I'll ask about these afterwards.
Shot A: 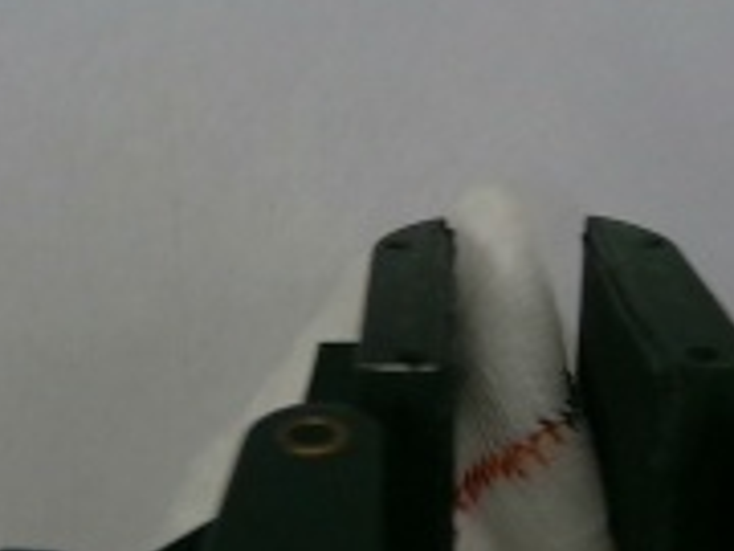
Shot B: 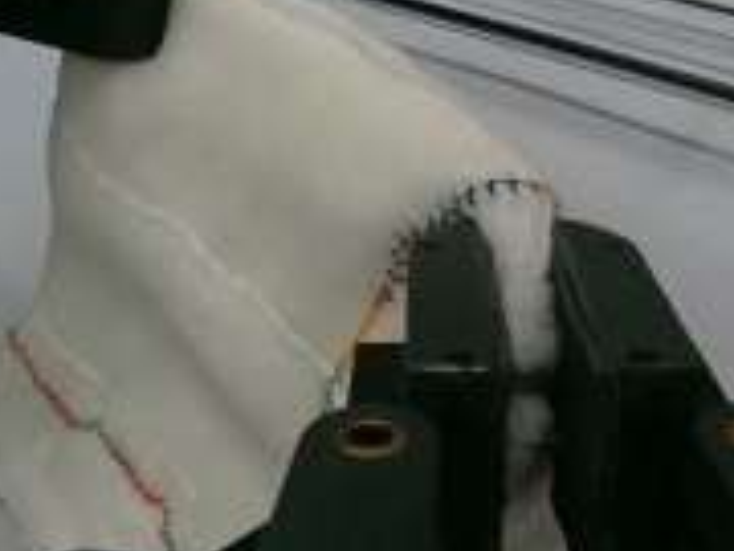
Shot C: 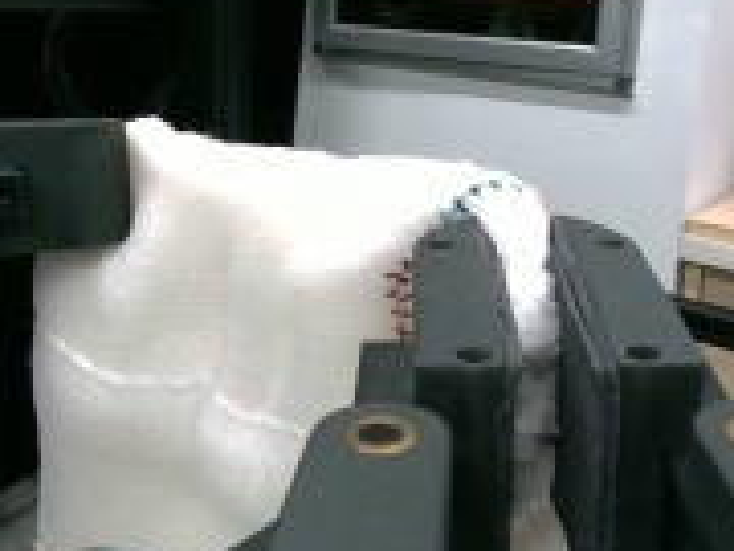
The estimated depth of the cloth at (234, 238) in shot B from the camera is 14.8 cm.
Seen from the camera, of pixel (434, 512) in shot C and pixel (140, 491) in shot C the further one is pixel (140, 491) in shot C.
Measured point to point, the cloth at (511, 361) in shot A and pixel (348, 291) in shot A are 4.5 cm apart.
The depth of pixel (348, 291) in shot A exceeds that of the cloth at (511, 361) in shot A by 4.1 cm.
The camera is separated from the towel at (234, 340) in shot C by 17.1 cm.
